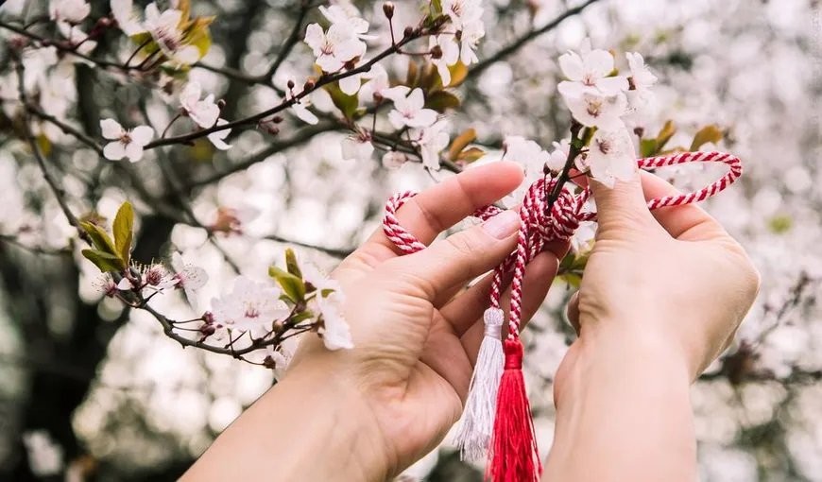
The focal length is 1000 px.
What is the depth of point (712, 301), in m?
0.45
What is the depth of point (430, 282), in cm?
46.2
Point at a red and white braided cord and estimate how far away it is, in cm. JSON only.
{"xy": [556, 220], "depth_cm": 47.6}
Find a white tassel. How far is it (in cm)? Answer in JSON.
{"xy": [482, 391], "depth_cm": 45.0}
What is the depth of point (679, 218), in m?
0.49
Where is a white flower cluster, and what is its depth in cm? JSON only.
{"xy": [607, 109], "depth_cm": 40.4}
